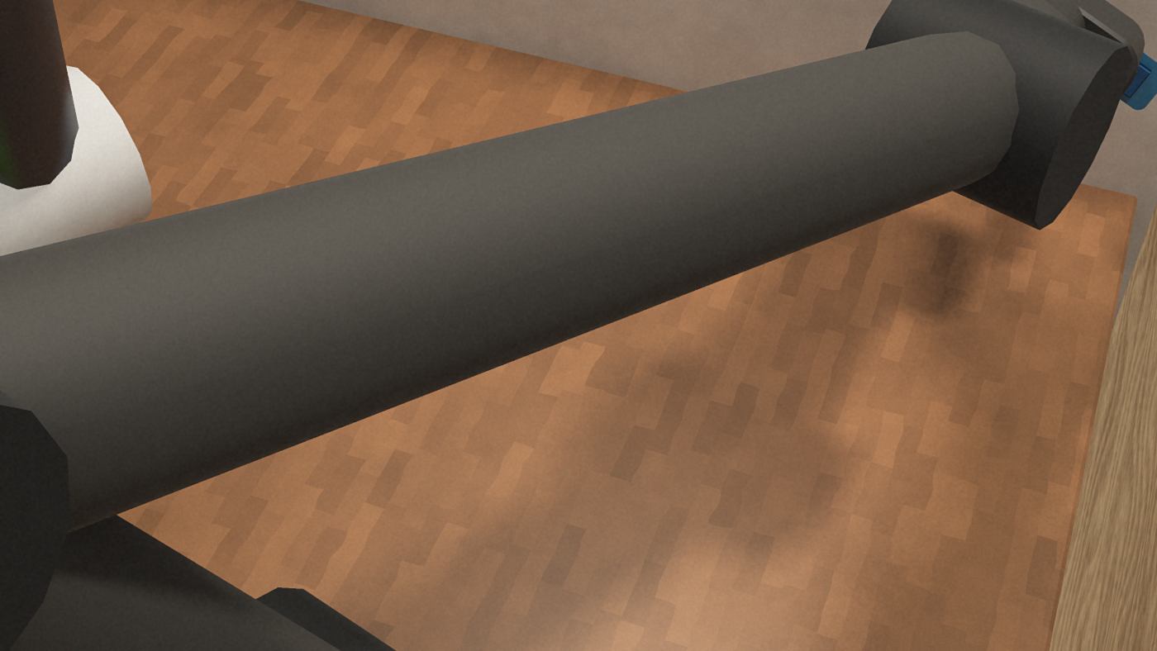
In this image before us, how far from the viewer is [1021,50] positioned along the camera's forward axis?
0.586m

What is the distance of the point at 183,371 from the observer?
32.0 centimetres

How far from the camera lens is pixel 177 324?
1.052 ft

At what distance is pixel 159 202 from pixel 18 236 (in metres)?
0.212

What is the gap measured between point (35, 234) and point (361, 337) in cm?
39.3

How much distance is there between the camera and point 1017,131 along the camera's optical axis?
581 millimetres

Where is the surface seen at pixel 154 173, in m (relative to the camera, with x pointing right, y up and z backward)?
(-0.230, 0.082, -0.923)

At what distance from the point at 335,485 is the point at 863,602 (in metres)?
0.242

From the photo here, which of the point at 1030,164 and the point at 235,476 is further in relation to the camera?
the point at 235,476

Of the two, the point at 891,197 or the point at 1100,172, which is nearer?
the point at 891,197

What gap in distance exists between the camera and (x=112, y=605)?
34.8 centimetres

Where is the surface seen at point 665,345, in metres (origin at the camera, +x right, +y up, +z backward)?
(0.043, -0.010, -0.840)

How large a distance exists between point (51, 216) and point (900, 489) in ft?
1.290

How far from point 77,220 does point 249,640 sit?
13.73 inches

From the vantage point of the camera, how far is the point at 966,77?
0.561 meters

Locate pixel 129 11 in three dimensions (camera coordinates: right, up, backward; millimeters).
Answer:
(-271, 189, -1025)

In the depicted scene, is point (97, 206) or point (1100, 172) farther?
point (1100, 172)

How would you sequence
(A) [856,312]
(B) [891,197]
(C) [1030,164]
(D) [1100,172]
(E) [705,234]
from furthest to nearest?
1. (D) [1100,172]
2. (A) [856,312]
3. (C) [1030,164]
4. (B) [891,197]
5. (E) [705,234]

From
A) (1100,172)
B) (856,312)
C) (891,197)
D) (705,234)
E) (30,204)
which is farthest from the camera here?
(1100,172)

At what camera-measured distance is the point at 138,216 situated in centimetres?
74.0

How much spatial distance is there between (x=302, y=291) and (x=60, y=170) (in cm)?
39.6

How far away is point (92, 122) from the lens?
28.00 inches

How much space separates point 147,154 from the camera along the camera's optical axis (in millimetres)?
934
